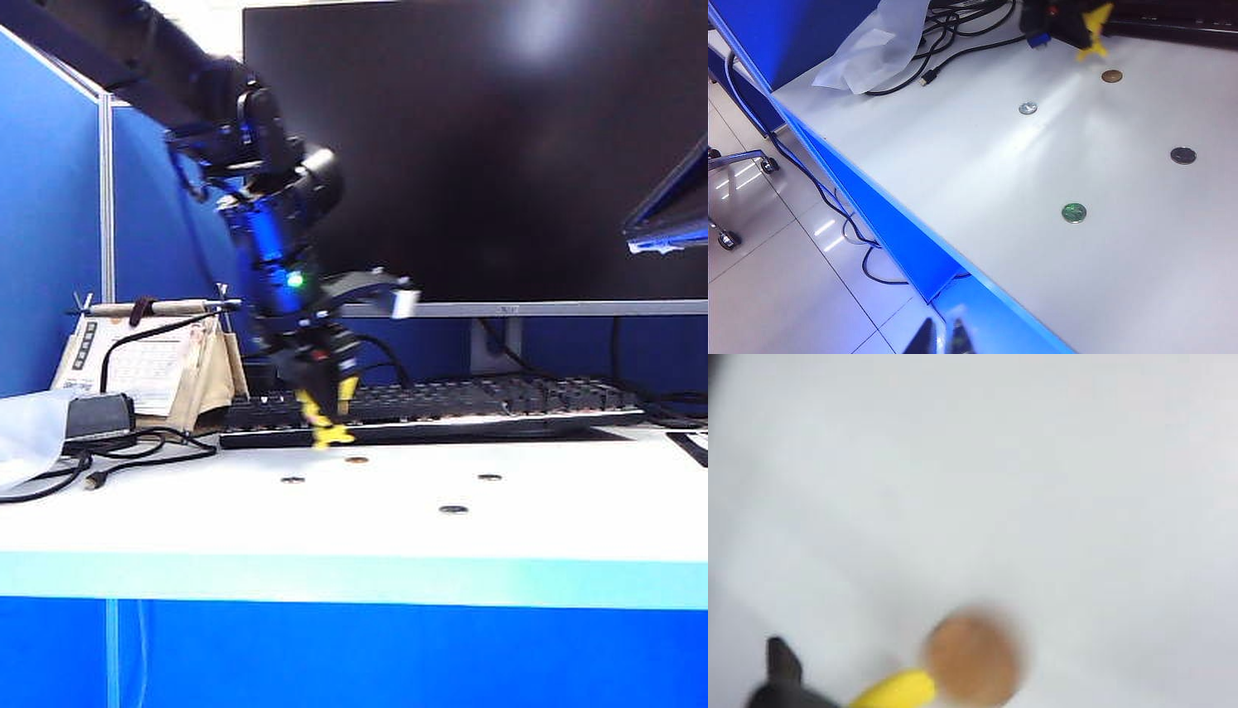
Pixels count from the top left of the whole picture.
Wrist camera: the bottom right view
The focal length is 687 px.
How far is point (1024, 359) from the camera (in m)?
0.131
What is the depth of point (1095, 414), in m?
0.128
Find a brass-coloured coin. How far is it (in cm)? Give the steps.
Position in the image: (977, 656)
Edge pixels: (949, 616), (1002, 704)
Apparent span = sqrt((1002 - 949)**2 + (704 - 616)**2) = 103 px
Physical span ~ 2.0 cm
Distance from the camera = focal length * physical span / apparent span = 687 * 2.0 / 103 = 13.3 cm
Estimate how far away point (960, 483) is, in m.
0.134
